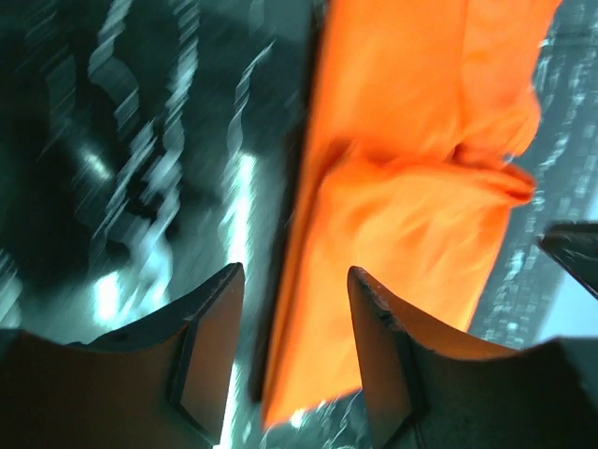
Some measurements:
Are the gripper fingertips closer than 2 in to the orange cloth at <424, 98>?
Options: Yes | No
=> No
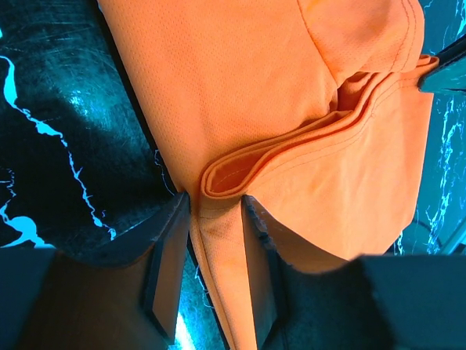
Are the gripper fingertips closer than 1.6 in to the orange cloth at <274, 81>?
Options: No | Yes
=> No
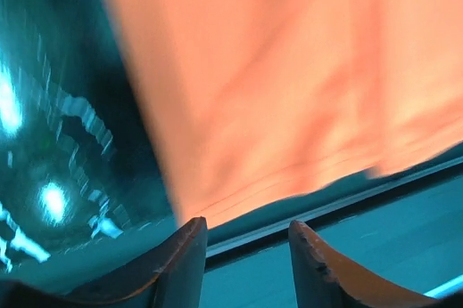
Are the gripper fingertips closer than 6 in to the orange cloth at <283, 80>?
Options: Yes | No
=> Yes
